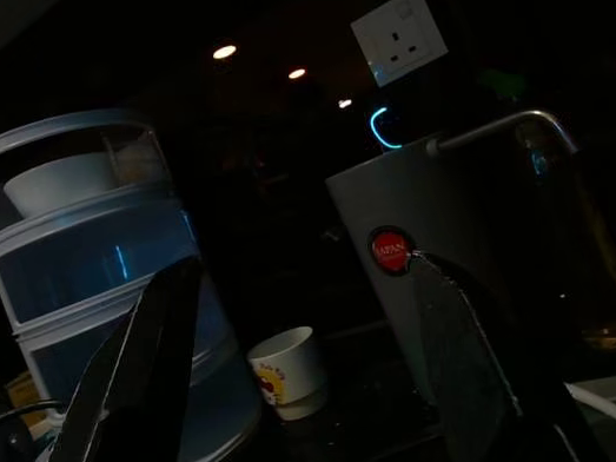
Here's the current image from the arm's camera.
Q: Estimate the wall socket seen at (402, 32)'s real width, not how big it looks in the image.
A: around 87 millimetres
Q: Depth reading at the wall socket seen at (402, 32)?
A: around 573 millimetres
